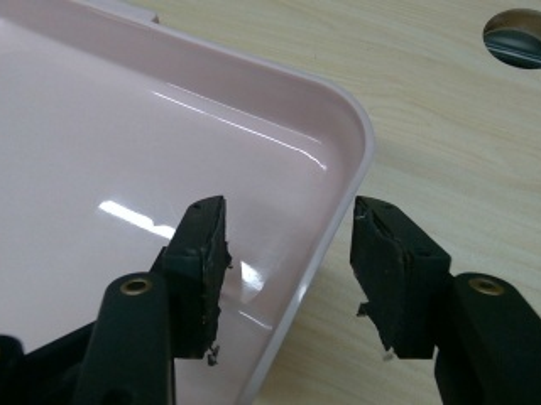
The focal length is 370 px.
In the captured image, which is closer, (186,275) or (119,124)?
(186,275)

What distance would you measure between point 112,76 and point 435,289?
0.189 meters

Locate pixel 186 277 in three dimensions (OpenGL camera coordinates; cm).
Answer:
(-1.6, -1.5, -7.2)

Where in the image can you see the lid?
(68, 127)

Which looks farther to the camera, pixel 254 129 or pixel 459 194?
pixel 459 194

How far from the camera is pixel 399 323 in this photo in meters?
0.073

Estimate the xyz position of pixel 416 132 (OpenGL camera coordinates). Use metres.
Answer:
(0.088, 0.042, -0.224)

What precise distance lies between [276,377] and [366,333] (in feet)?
0.163

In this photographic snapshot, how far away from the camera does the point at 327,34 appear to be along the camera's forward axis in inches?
10.09

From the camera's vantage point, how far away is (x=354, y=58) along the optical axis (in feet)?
0.811

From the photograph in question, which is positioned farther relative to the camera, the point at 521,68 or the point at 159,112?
the point at 521,68

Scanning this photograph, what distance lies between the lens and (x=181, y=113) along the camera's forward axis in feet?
0.617

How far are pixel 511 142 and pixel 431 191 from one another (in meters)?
0.057

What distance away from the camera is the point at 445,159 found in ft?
0.708

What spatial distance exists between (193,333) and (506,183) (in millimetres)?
202

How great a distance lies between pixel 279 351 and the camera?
0.610 feet

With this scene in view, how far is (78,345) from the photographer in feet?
0.204

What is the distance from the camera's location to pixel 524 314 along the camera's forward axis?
2.43 inches
